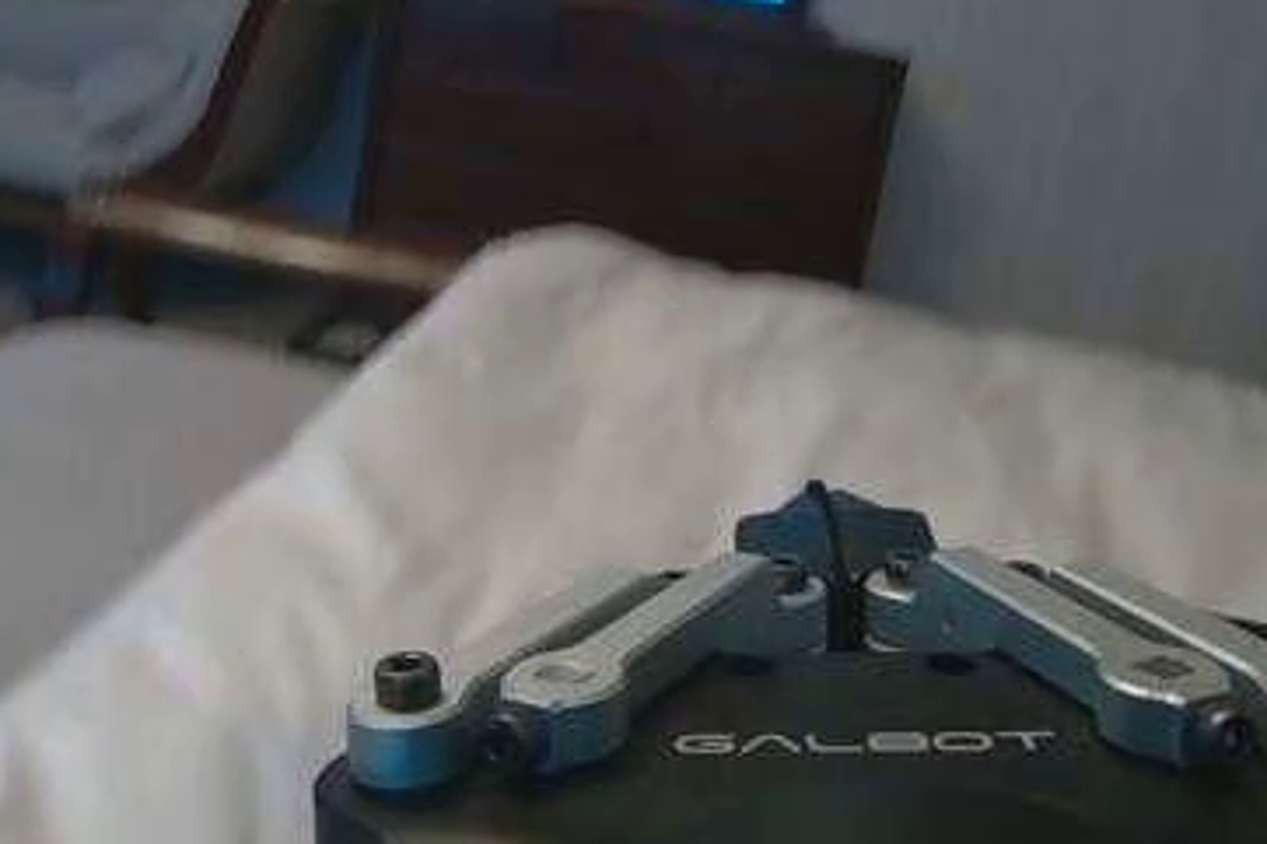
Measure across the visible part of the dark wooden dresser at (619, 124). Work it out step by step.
Physical span ≈ 113.0 cm
Edges: (371, 98), (886, 153)
Span in pixels = √((886 − 371)² + (153 − 98)²) = 518 px
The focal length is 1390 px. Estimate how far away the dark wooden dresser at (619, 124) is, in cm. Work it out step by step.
Depth = focal length × physical span ÷ span in pixels = 1390 × 113.0 ÷ 518 = 303.2 cm
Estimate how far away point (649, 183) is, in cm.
304.1
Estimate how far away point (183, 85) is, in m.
2.826
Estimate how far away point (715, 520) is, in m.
0.845
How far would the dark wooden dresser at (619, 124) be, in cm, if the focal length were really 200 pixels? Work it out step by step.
Depth = focal length × physical span ÷ span in pixels = 200 × 113.0 ÷ 518 = 43.6 cm
